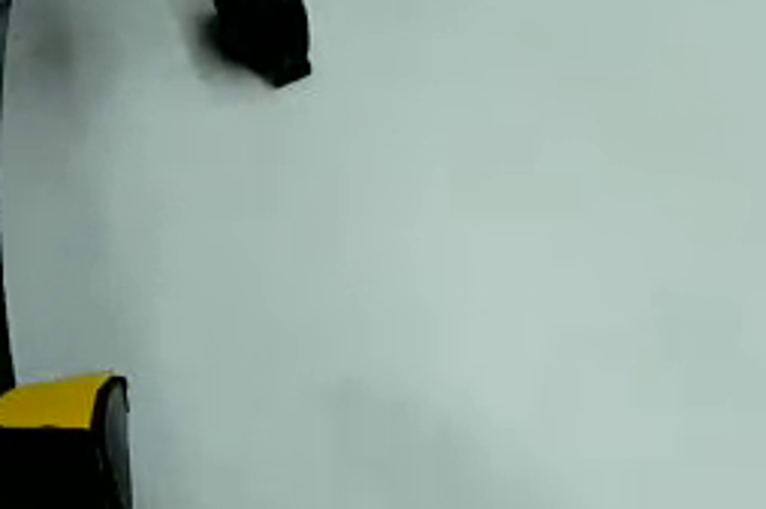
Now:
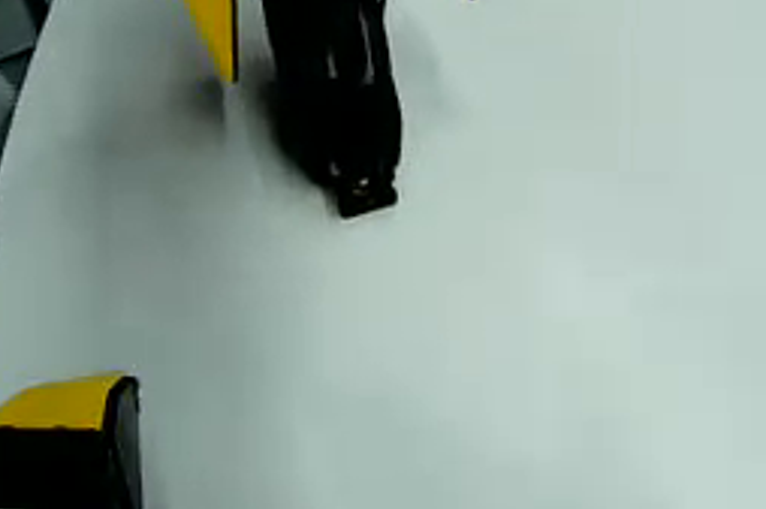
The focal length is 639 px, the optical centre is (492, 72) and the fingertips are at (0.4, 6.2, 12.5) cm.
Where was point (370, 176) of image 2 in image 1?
[290, 59]
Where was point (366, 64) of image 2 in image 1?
out of view
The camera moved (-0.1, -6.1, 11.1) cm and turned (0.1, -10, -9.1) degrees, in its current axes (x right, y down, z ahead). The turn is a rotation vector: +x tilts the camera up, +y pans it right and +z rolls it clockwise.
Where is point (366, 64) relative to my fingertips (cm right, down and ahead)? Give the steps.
Match in image 1: out of view, so can't triangulate
Depth by eye ≈ 23.4 cm
Right of the camera = (x − centre x) × depth / focal length = (366 − 492) × 23.4 / 639 = -4.6 cm
Down from the camera = (y − centre y) × depth / focal length = (64 − 72) × 23.4 / 639 = -0.3 cm
Offset = (right, down, depth) − fingertips = (-4.6, -0.3, 23.4) − (0.4, 6.2, 12.5) = (-5.0, -6.5, 10.9) cm
Would the fingertips close on that exact spot? no
